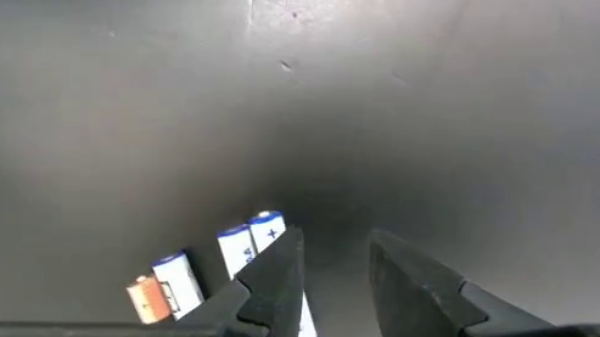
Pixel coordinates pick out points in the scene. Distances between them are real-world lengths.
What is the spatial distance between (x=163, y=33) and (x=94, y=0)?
25 millimetres

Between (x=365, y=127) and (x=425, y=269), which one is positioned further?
(x=365, y=127)

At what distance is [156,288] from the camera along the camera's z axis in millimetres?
124

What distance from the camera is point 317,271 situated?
0.129 meters

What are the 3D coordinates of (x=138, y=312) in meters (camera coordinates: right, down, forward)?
(-0.051, 0.046, 0.123)

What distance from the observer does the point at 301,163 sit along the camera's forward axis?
0.126m

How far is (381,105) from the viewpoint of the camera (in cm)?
12.2

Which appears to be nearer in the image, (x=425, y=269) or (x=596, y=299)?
(x=425, y=269)

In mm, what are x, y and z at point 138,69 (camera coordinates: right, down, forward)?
(-52, -31, 126)

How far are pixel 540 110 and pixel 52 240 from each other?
16.4cm

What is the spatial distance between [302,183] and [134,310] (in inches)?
2.88

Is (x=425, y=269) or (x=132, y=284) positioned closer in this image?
(x=425, y=269)

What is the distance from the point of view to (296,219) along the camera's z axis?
5.04 inches

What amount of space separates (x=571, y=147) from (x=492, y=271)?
0.045 meters

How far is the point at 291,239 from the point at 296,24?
6.8 centimetres

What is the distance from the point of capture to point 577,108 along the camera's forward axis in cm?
11.9

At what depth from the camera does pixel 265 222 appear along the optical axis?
4.87 inches

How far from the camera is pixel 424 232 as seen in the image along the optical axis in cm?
12.5

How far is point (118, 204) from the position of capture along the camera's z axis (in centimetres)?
13.0

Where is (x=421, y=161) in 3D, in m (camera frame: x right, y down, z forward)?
(0.038, -0.002, 0.123)

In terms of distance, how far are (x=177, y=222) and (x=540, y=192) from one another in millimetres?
117
